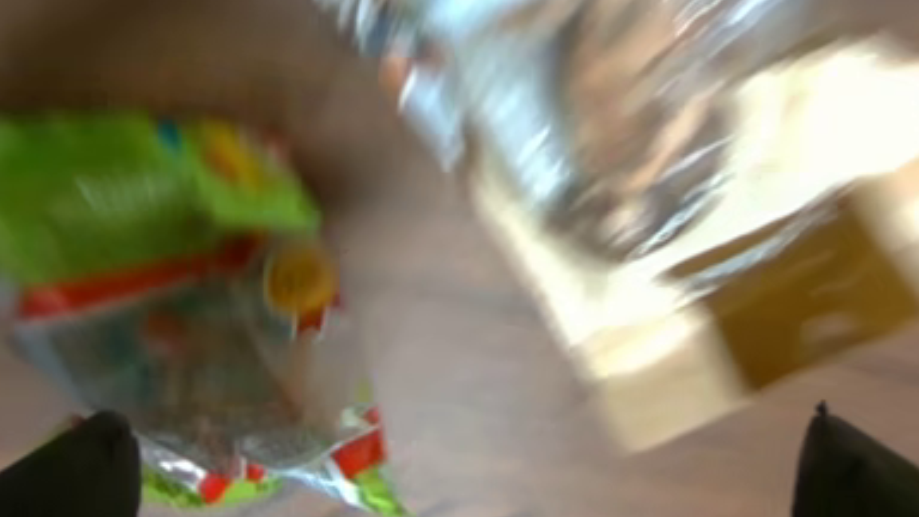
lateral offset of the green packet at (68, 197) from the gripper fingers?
left by 9.9 centimeters
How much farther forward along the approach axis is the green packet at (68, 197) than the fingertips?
10.5 centimeters
